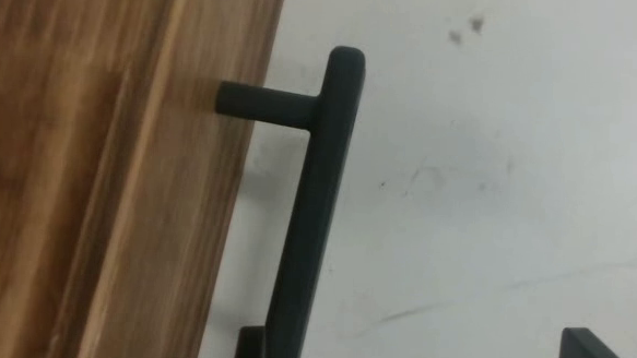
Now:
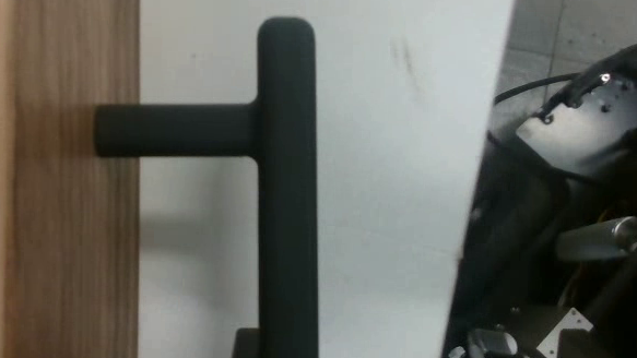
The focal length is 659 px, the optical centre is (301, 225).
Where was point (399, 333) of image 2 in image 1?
out of view
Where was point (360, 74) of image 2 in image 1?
out of view
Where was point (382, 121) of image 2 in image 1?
out of view
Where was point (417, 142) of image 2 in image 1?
out of view
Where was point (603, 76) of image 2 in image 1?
out of view
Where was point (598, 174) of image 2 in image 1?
out of view
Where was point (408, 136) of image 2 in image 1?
out of view
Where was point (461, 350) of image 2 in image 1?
out of view
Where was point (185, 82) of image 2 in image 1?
out of view
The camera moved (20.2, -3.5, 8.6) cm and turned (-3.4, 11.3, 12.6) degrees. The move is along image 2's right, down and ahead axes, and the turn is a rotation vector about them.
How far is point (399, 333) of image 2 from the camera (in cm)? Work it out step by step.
Same point in image 1: out of view, so can't triangulate
Estimated depth: about 24.0 cm
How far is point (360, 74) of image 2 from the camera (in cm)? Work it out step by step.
Same point in image 1: out of view, so can't triangulate
Estimated depth: about 24.4 cm
